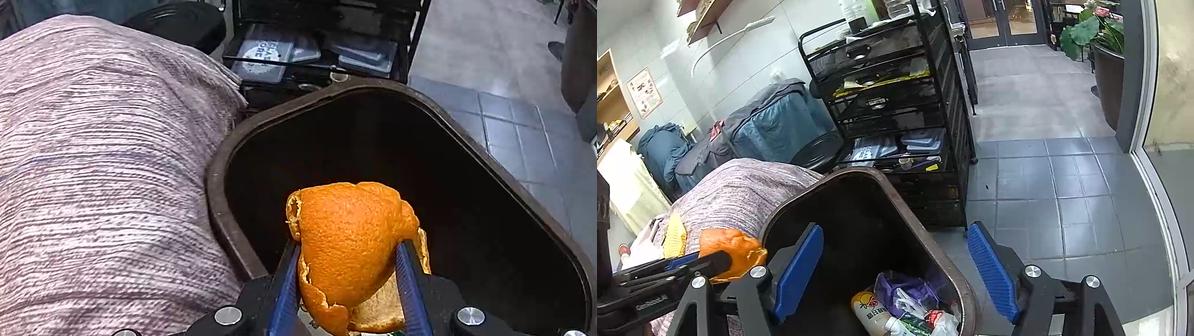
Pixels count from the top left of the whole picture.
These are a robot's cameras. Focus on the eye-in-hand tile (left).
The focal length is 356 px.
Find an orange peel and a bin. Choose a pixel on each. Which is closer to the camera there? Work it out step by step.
Orange peel: at (351, 247), depth ~ 10.6 cm
Bin: at (554, 235), depth ~ 24.6 cm
Depths: 10.6 < 24.6
Closer: orange peel
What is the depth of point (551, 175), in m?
1.204
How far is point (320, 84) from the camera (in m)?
0.613
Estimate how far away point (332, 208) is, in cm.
11.2
